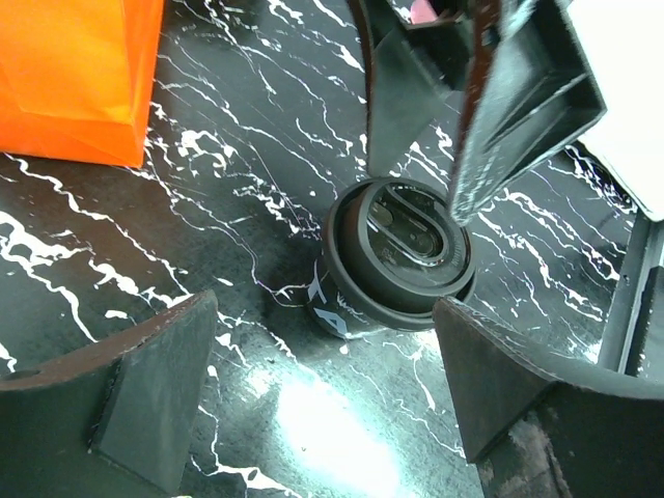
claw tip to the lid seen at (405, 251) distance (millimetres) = 66
